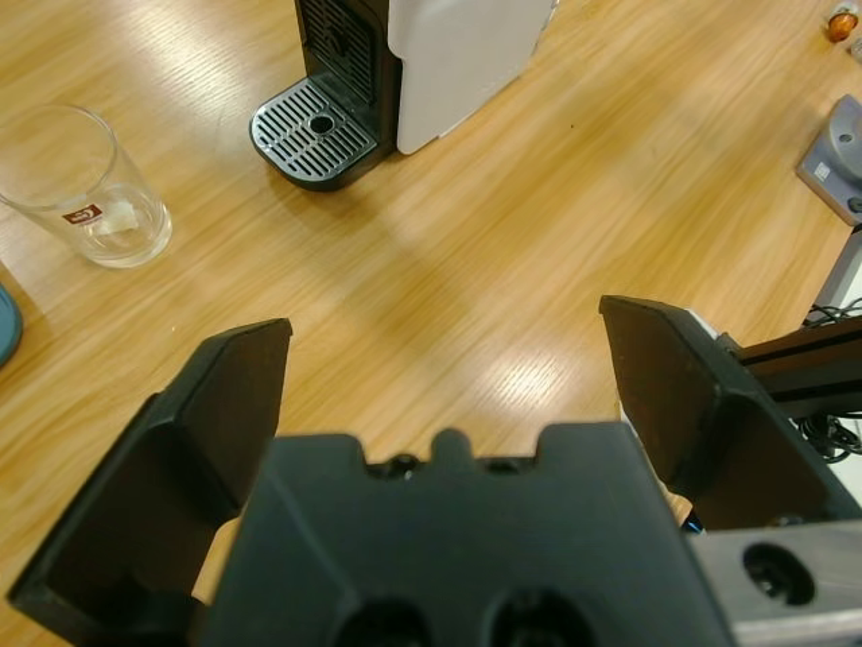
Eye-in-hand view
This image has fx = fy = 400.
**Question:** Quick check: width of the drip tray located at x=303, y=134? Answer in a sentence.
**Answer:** The physical width of the drip tray located at x=303, y=134 comes out to 8.3 cm.

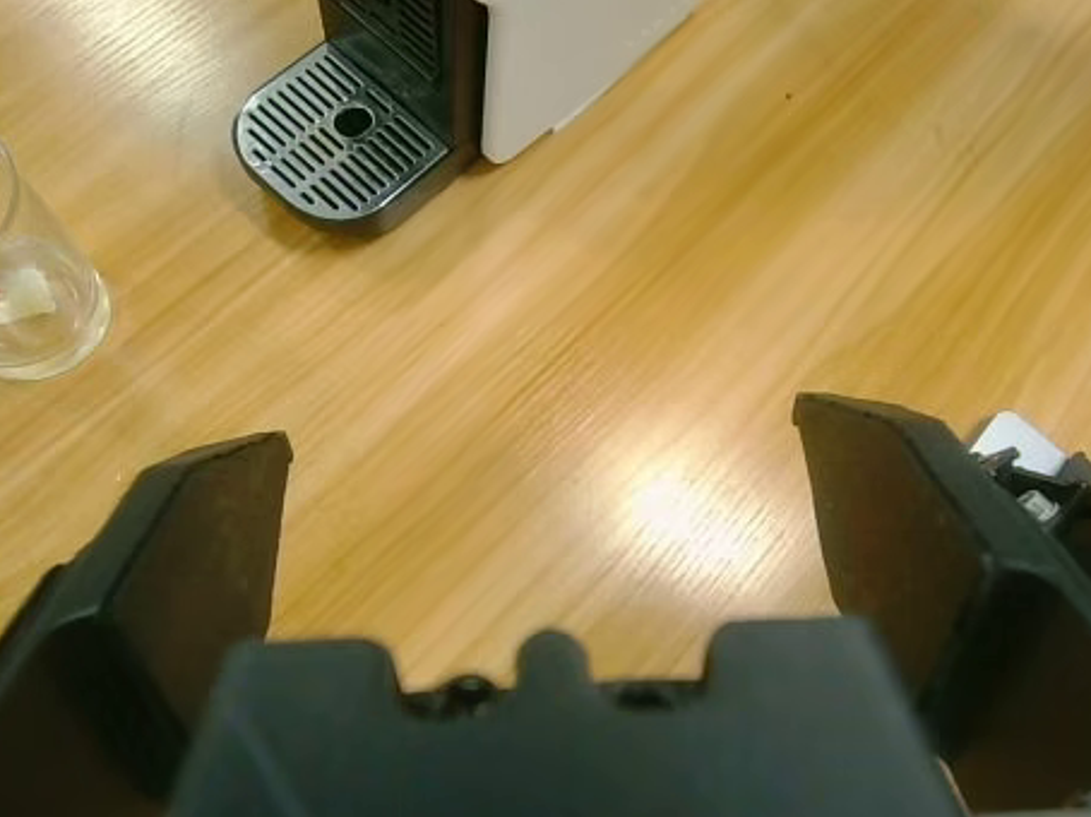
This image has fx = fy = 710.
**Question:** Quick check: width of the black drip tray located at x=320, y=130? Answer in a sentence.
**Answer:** The physical width of the black drip tray located at x=320, y=130 comes out to 8.2 cm.

